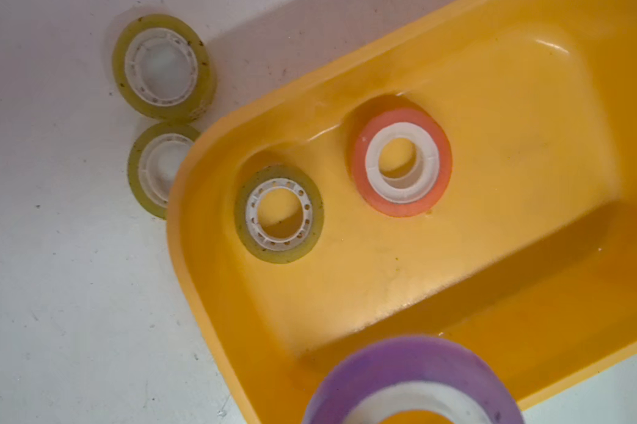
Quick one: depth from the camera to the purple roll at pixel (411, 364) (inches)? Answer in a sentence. From where the picture was taken, the purple roll at pixel (411, 364) is about 3.5 in away.
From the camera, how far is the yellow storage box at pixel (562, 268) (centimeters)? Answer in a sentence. The z-distance from the camera to the yellow storage box at pixel (562, 268) is 24.6 cm.
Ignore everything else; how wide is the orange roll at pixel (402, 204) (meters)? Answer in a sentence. The orange roll at pixel (402, 204) measures 0.053 m across.
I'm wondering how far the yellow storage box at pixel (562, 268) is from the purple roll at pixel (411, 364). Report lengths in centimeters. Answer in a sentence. The yellow storage box at pixel (562, 268) lies at a distance from the purple roll at pixel (411, 364) of about 20.0 cm.
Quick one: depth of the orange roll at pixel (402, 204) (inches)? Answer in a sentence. The range from the camera to the orange roll at pixel (402, 204) is 8.6 in.
